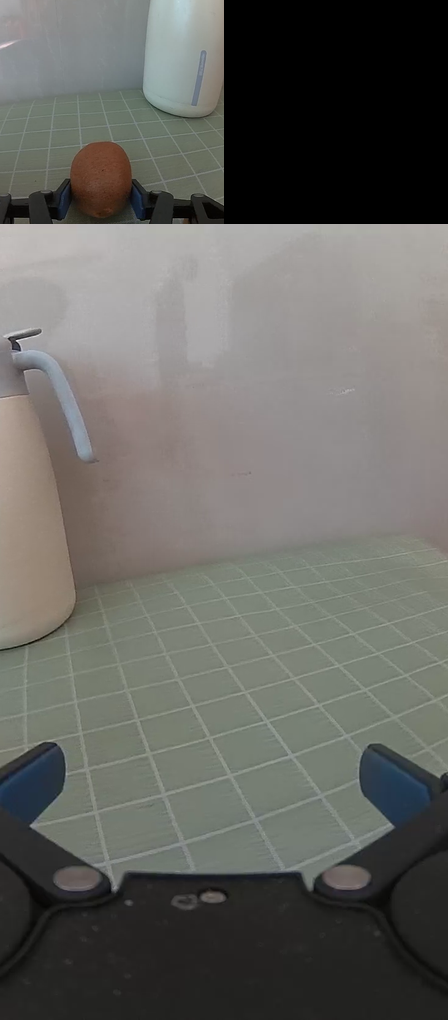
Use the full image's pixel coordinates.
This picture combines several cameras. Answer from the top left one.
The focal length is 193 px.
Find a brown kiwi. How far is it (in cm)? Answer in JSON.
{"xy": [101, 178], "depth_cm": 11.9}
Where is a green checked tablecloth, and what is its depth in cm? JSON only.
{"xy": [204, 165], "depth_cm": 18.0}
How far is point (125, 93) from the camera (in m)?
0.315
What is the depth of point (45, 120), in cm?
25.1
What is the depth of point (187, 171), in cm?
17.4
